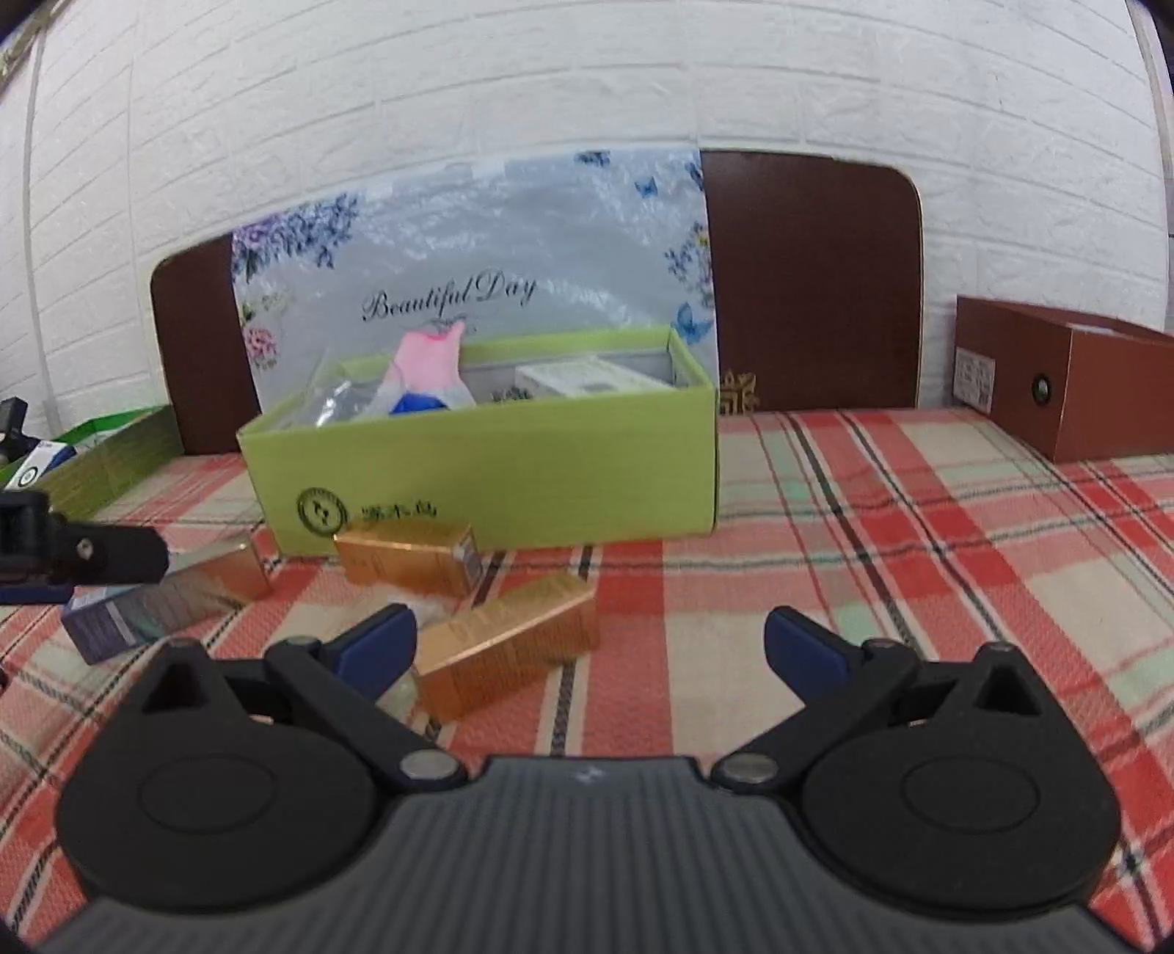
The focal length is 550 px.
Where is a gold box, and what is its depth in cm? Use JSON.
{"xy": [413, 555], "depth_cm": 26.3}
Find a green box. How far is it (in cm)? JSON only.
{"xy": [556, 472], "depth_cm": 27.9}
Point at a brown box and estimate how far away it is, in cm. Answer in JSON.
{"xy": [495, 647], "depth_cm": 19.6}
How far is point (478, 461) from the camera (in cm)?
27.7
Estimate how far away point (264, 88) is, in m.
0.40
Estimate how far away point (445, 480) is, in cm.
28.2
